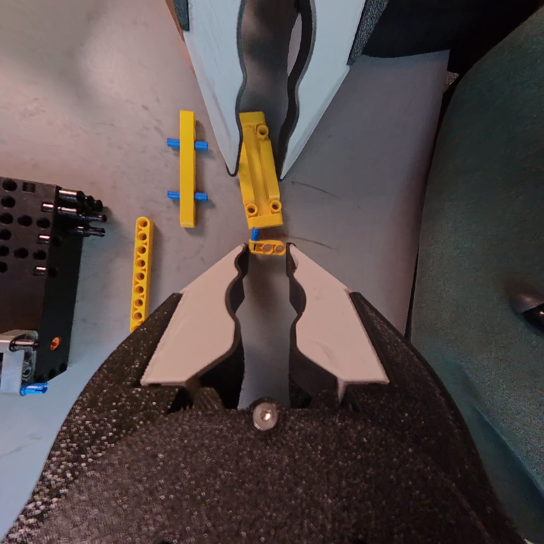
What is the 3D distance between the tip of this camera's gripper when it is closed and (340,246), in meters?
0.052

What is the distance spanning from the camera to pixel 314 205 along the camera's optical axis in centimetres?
16.2

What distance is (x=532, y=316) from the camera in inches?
4.47

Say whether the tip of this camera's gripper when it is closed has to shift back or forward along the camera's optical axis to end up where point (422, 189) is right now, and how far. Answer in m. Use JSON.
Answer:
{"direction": "forward", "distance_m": 0.022}

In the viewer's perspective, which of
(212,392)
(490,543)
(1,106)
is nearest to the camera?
(490,543)

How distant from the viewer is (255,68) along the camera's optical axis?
153 mm

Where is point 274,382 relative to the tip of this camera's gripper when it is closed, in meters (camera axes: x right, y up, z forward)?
(0.002, -0.092, 0.008)

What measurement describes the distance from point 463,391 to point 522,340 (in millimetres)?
43

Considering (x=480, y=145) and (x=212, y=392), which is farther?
(x=480, y=145)

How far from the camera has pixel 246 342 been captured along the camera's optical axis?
157 millimetres

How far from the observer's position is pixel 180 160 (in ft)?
0.459

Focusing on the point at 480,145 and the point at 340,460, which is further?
the point at 480,145

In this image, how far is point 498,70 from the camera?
0.140 meters

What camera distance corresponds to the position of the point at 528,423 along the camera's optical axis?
11.3cm

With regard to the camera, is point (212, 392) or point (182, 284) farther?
point (182, 284)

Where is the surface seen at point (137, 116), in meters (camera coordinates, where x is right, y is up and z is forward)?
(-0.084, 0.097, 0.142)

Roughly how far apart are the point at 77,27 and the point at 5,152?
8.5 centimetres

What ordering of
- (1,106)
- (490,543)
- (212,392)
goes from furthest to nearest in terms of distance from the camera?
(1,106), (212,392), (490,543)

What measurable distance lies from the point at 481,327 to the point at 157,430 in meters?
0.163

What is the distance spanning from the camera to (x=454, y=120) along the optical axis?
0.518 feet

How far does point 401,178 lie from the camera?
172 mm

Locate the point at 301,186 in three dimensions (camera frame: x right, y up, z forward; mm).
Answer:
(21, 60, 161)

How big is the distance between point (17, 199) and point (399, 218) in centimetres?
23.0

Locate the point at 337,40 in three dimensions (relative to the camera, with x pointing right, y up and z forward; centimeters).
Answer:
(2.8, 10.0, 9.9)

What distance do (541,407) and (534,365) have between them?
1.9 centimetres

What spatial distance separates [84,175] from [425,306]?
0.232m

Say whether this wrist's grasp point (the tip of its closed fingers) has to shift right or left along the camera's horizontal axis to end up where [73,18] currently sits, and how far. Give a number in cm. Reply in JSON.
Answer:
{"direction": "left", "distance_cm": 11.7}
